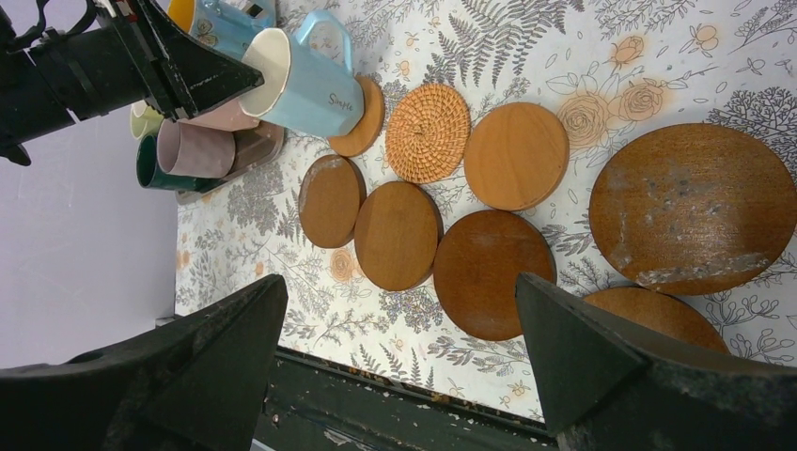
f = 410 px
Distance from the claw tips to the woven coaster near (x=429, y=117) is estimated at 10.8 in.
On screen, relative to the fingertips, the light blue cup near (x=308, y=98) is higher.
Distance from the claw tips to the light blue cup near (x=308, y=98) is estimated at 10.8 in.
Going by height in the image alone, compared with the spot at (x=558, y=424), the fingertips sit higher.
